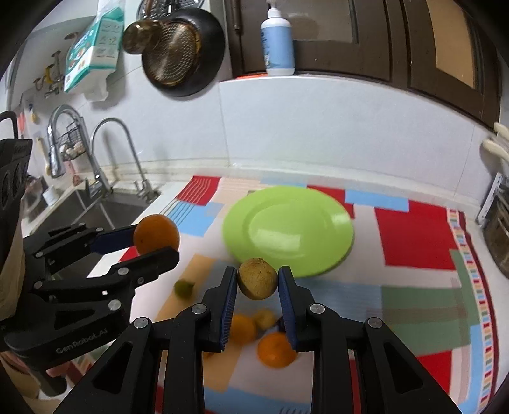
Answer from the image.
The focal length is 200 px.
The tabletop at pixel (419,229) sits 30 centimetres from the camera.
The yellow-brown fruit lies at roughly 11 centimetres from the camera.
